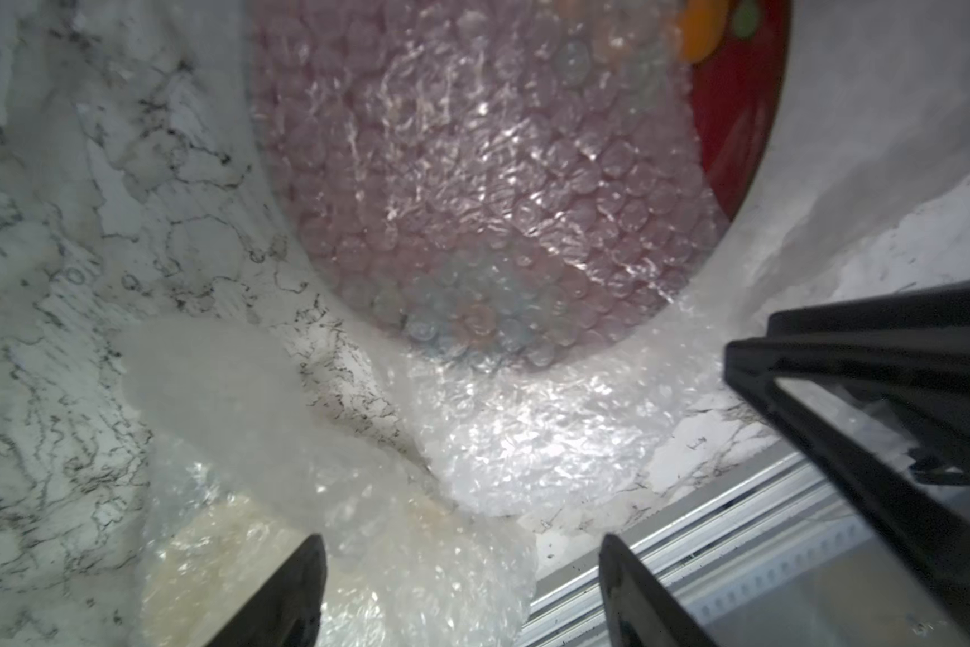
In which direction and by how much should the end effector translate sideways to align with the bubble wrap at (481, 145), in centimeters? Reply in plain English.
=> 0.9 centimetres to the right, roughly.
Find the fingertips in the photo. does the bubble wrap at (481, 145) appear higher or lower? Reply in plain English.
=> The bubble wrap at (481, 145) is higher in the photo.
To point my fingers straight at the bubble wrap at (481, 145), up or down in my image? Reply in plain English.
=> It's up.
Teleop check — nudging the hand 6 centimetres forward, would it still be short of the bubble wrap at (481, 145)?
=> Yes.
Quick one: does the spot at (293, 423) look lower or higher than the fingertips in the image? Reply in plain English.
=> In the image, the spot at (293, 423) appears higher than the fingertips.
